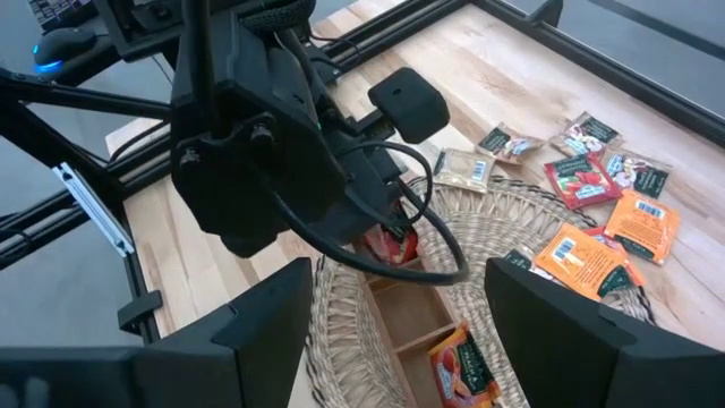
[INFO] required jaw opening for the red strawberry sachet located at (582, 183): 6.9 cm
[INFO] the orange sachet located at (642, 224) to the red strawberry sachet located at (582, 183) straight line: 8.0 cm
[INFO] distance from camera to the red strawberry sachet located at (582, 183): 46.1 cm
